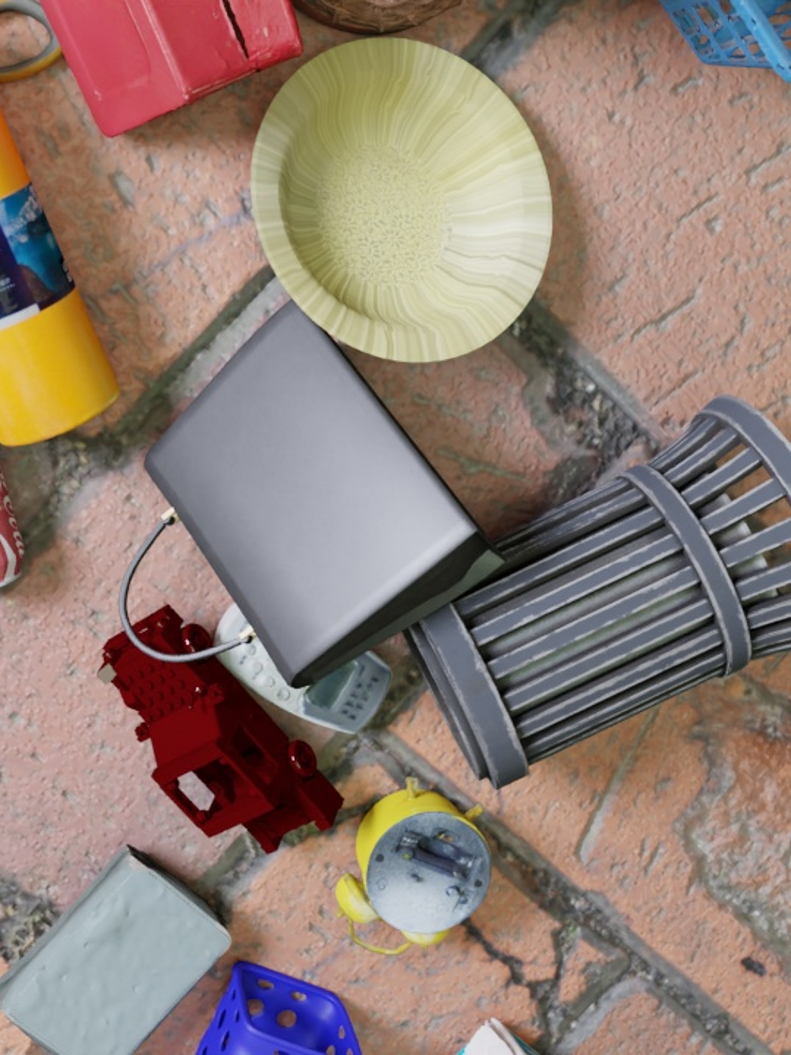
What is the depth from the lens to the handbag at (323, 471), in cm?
75.9
